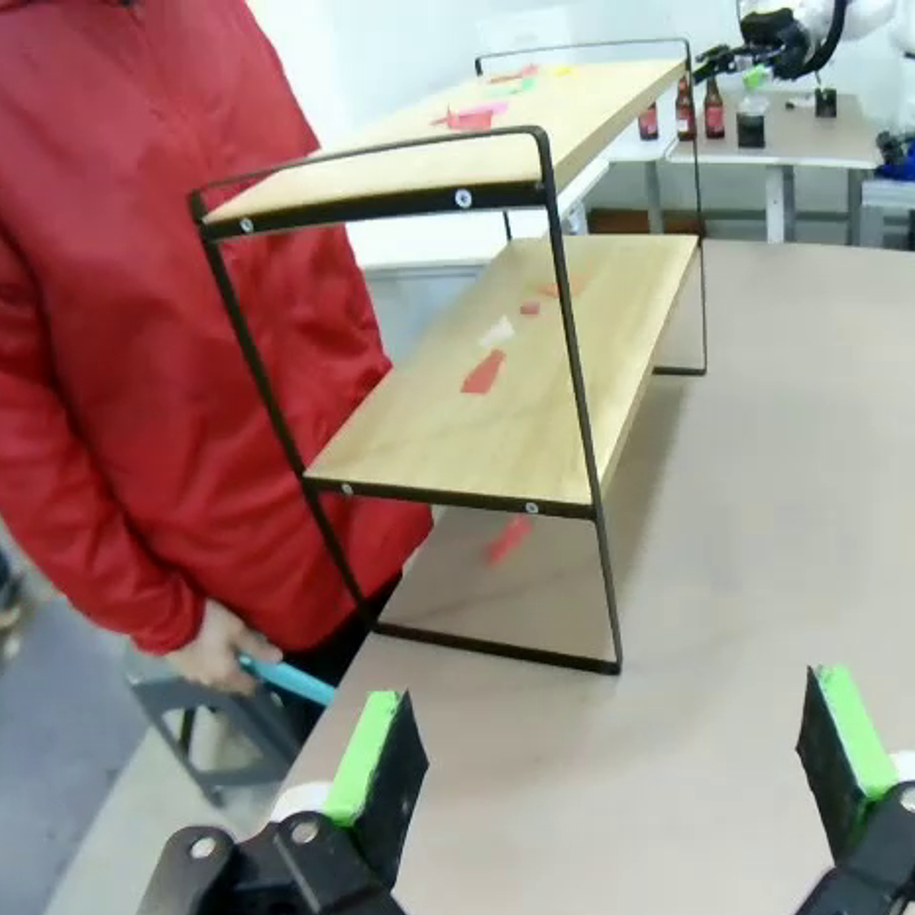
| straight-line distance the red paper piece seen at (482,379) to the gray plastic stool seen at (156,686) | 105.7 centimetres |
